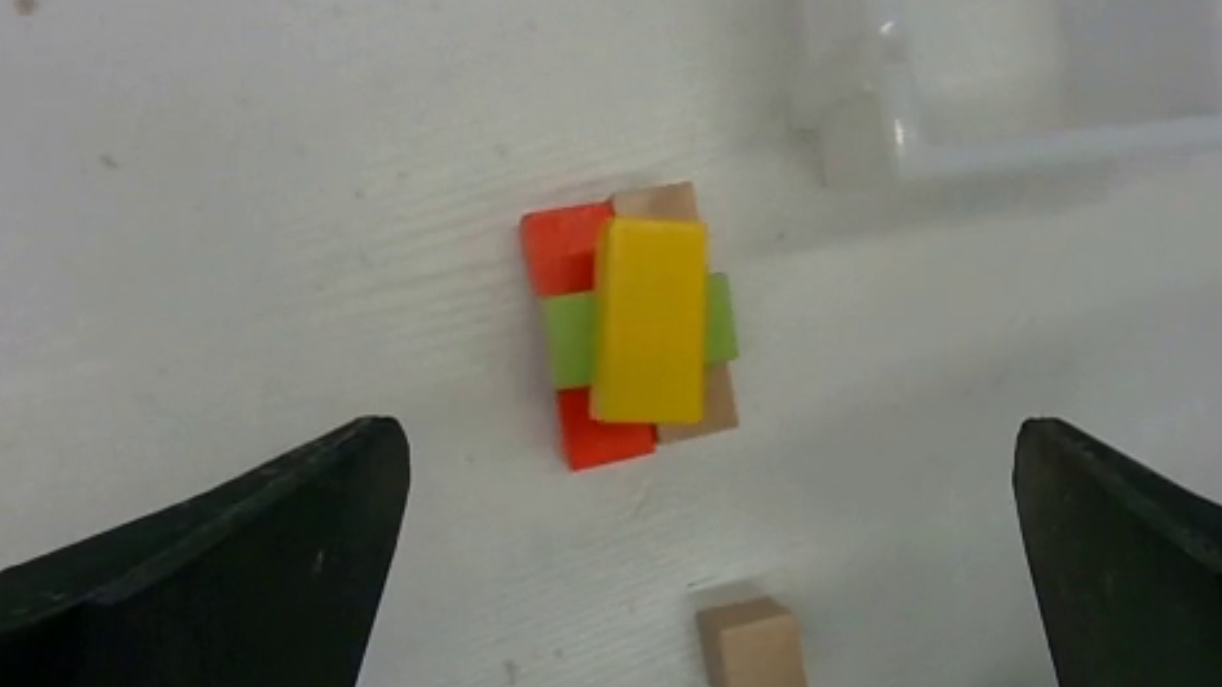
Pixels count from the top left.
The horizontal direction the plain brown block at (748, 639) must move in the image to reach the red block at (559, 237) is left.
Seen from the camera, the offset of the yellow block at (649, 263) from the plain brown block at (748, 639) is 2.7 cm left, 11.4 cm up and 3.6 cm back.
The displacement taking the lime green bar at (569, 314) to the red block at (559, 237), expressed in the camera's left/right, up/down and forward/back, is 0.6 cm left, 2.3 cm up and 1.5 cm forward.
